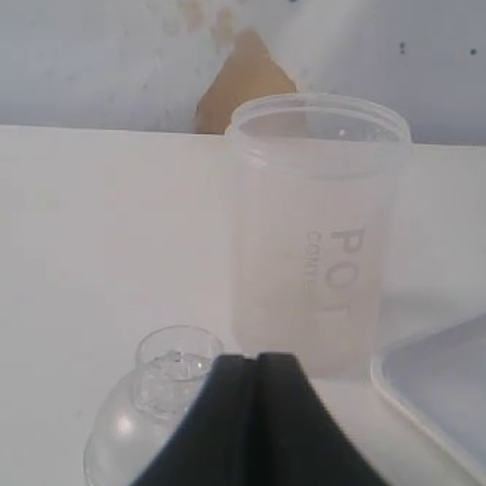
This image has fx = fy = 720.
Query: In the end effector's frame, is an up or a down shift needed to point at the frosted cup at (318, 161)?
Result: down
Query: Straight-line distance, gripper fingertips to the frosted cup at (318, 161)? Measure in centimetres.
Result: 23.8 centimeters
